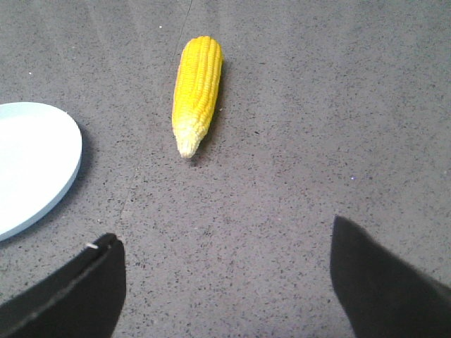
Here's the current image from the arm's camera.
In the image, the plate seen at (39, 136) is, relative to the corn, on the left.
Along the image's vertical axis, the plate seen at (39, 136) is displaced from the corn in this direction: down.
